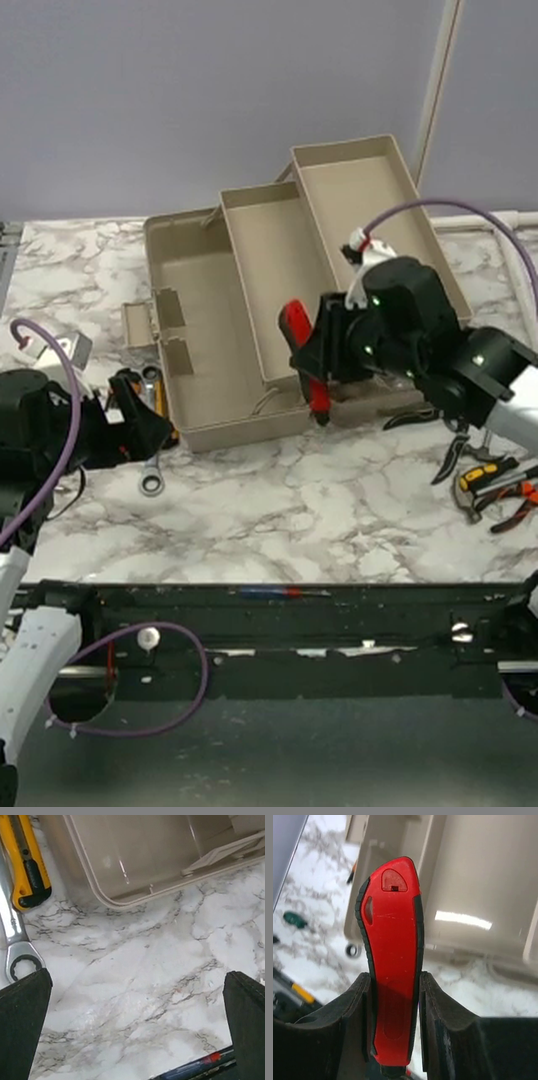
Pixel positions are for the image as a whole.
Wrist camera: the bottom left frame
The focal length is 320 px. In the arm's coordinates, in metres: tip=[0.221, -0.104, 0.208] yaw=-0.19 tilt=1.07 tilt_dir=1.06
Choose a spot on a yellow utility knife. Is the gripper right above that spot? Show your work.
Yellow utility knife: pixel (19, 840)
Spot straight below the gripper: (49, 978)
Error right in the image ≈ -0.036 m
Error up in the image ≈ 0.128 m
Image right, in the arm's axes = (cos(yaw), sin(yaw)) = (cos(-0.19), sin(-0.19)) = (0.982, -0.189)
Image up, in the arm's axes = (-sin(yaw), cos(yaw)) = (0.189, 0.982)
Move = error right * image right + error up * image up = -0.036 * (0.982, -0.189) + 0.128 * (0.189, 0.982) = (-0.011, 0.133) m
Target = tip + move = (0.221, -0.104) + (-0.011, 0.133) = (0.210, 0.029) m
Distance to move = sqrt((-0.011)^2 + 0.133^2) = 0.133 m
Lined up (within 0.02 m)? 0.133 >= 0.02, so no
